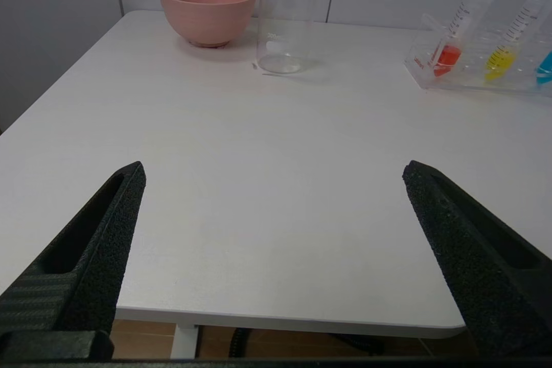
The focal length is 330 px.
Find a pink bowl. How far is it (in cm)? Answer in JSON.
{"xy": [209, 22], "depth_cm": 46.5}
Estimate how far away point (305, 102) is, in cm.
40.9
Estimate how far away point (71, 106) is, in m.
0.381
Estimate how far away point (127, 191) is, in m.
0.101
